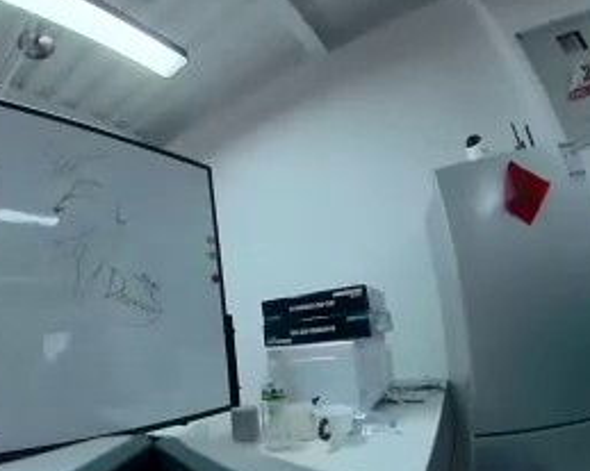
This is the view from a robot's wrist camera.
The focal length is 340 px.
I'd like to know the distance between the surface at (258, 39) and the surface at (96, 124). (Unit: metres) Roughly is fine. 1.46 m
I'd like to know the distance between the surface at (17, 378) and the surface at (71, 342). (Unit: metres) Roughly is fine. 0.16 m
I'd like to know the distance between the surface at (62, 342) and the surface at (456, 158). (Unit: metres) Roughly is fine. 1.89 m
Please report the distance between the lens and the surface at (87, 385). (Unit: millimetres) 667 mm
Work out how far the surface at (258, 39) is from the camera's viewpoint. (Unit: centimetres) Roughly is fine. 225 cm
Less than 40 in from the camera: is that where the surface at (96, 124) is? no
